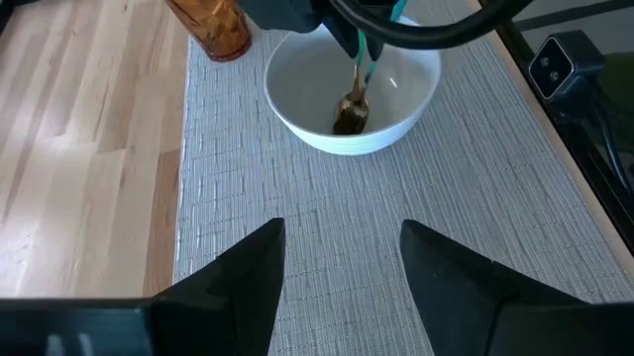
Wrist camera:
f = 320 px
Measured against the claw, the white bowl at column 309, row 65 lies left.
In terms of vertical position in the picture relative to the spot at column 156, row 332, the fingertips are further up.
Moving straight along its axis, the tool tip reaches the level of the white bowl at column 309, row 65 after 0.248 meters.
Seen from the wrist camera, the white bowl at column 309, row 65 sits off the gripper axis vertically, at 0.055 meters up.
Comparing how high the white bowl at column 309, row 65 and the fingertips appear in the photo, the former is higher.
